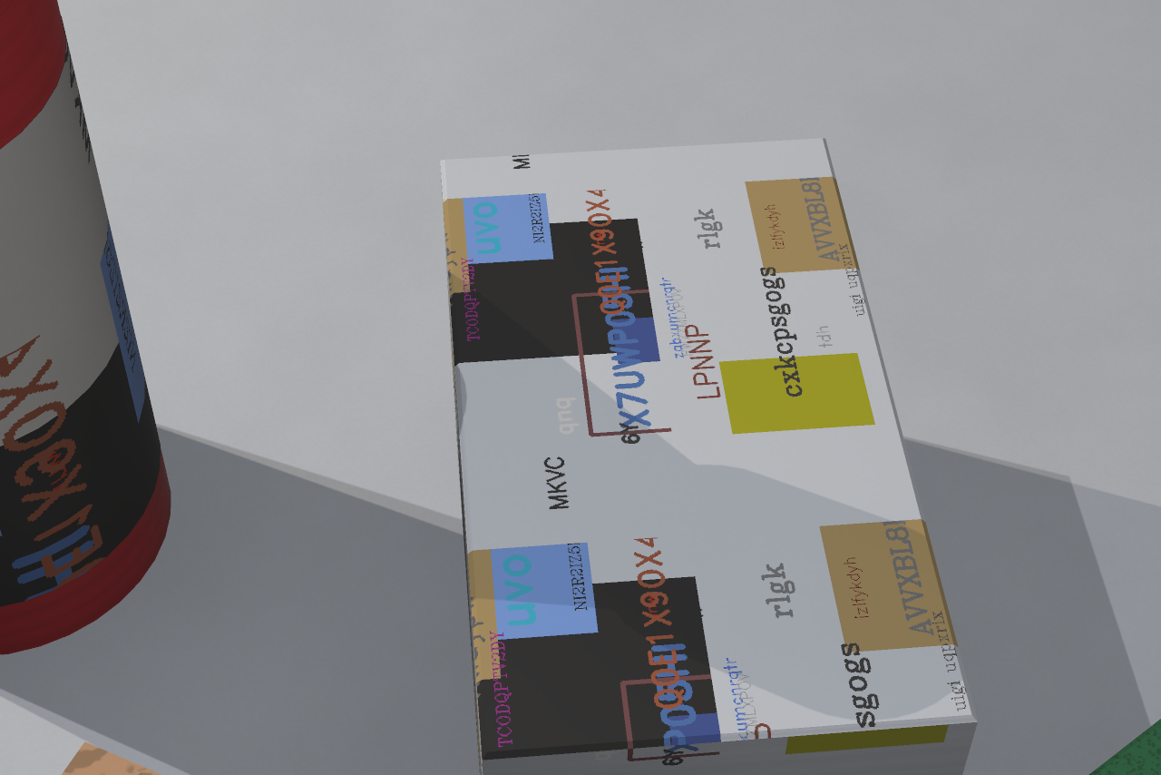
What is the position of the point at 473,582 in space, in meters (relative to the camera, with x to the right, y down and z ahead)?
(-0.016, 0.029, 0.302)

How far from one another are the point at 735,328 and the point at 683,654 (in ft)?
0.218

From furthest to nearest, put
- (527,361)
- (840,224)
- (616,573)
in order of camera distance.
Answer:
1. (840,224)
2. (527,361)
3. (616,573)

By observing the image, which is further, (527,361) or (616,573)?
(527,361)

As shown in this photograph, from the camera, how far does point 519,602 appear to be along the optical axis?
0.982ft

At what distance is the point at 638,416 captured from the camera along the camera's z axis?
32.4 centimetres

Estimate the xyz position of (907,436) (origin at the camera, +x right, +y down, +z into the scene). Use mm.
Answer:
(69, 10, 422)

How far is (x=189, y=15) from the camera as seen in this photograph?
1.683ft

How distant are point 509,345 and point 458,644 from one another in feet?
0.255

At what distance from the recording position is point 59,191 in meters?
0.324

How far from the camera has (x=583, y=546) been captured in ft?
1.005

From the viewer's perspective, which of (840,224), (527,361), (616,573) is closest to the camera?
(616,573)

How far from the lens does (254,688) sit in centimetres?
37.9

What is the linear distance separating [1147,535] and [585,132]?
6.53 inches

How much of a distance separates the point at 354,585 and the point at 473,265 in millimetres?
82

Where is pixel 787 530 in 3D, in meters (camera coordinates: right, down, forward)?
(0.032, 0.022, 0.309)

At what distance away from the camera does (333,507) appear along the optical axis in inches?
16.06

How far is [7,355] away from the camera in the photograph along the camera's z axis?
0.331 meters

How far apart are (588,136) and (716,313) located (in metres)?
0.154

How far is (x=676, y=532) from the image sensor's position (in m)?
0.308

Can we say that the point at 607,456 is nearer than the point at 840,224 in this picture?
Yes

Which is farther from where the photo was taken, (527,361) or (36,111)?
(527,361)

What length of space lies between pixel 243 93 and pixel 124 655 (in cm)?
16.5
